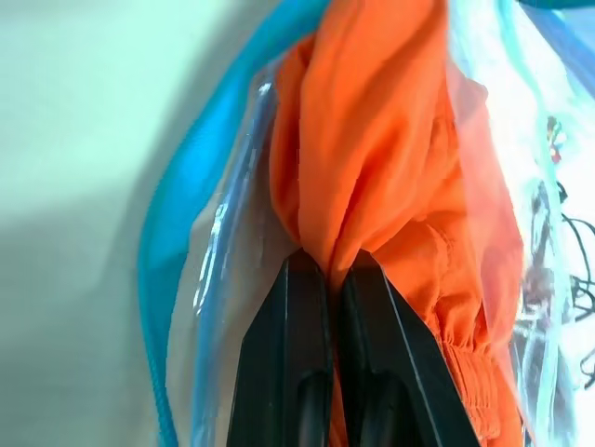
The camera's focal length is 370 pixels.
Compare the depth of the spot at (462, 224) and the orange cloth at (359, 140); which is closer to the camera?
The orange cloth at (359, 140).
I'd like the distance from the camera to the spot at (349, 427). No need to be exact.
~7 cm.
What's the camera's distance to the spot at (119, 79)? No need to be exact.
~9 cm.
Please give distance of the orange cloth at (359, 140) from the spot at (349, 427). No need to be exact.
~6 cm.
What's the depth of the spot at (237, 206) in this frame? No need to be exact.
~9 cm.
